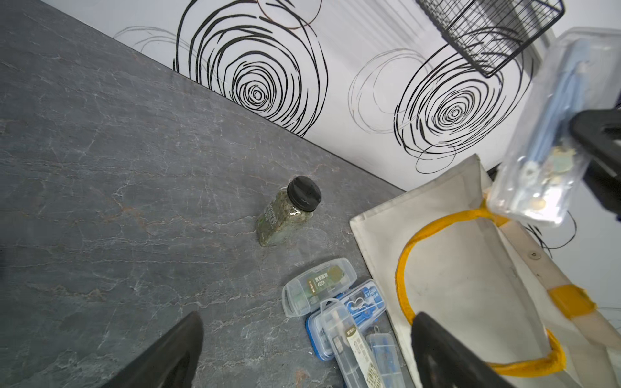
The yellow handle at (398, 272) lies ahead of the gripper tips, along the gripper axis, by 201 mm.
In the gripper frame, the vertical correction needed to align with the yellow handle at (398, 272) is 175 mm down.
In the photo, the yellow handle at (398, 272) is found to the right of the gripper.
